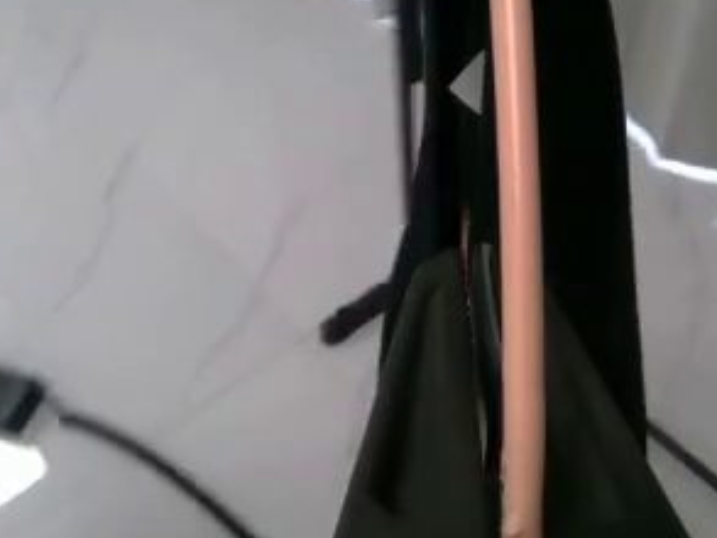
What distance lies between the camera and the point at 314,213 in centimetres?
158.5

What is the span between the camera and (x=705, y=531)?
3.657 feet

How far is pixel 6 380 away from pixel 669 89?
1321mm

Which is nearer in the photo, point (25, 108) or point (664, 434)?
point (664, 434)

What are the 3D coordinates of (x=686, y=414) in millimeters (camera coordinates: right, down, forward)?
(534, 237, 1247)

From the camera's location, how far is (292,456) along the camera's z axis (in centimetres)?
126.8

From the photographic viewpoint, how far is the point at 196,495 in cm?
123.5

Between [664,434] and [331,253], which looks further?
[331,253]

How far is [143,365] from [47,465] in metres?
0.22

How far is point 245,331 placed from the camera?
4.693ft

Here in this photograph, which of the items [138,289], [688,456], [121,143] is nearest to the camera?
[688,456]

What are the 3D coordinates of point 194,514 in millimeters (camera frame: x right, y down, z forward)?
(-249, 377, 1215)

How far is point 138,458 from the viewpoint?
127.6cm

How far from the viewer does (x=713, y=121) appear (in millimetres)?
1487

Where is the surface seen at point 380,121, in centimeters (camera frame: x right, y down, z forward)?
(5.1, -31.9, 172.4)

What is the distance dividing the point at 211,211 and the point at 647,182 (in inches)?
34.43

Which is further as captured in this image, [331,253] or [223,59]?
[223,59]

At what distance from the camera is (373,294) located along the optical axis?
140.4cm

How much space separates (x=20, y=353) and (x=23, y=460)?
215 millimetres

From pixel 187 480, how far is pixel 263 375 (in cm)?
21.9

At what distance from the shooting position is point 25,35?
79.89 inches

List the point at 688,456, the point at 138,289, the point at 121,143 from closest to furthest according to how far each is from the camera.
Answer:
the point at 688,456, the point at 138,289, the point at 121,143

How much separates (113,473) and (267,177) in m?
0.68
